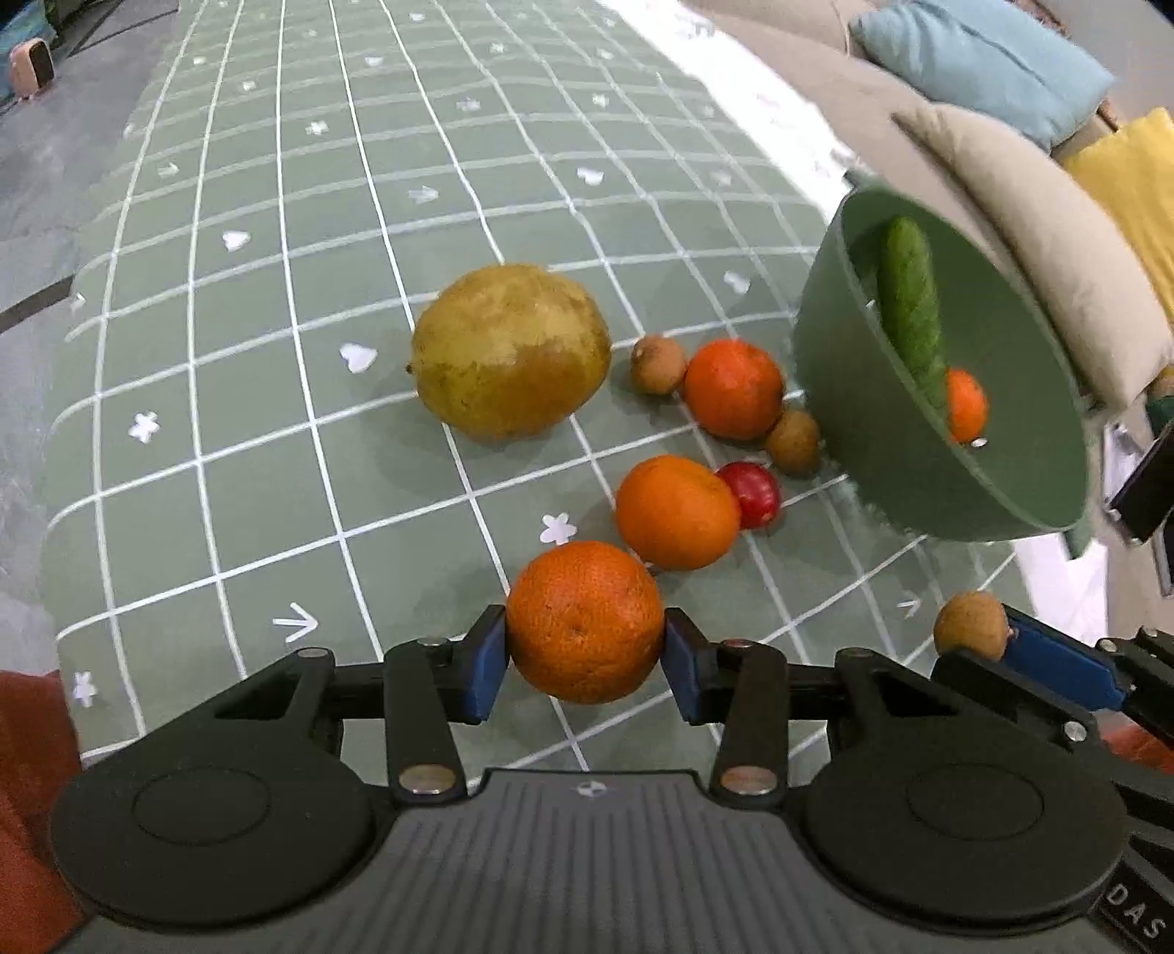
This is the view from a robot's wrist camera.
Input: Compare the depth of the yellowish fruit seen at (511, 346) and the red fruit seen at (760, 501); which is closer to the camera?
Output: yellowish fruit
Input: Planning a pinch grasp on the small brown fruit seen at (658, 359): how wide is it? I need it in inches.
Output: 0.9
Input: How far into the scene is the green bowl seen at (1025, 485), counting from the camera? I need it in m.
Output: 0.237
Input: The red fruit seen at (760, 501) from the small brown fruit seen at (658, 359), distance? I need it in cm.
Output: 7.0
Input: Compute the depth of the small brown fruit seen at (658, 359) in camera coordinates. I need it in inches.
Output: 8.6
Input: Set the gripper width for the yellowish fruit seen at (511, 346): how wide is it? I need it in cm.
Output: 6.5
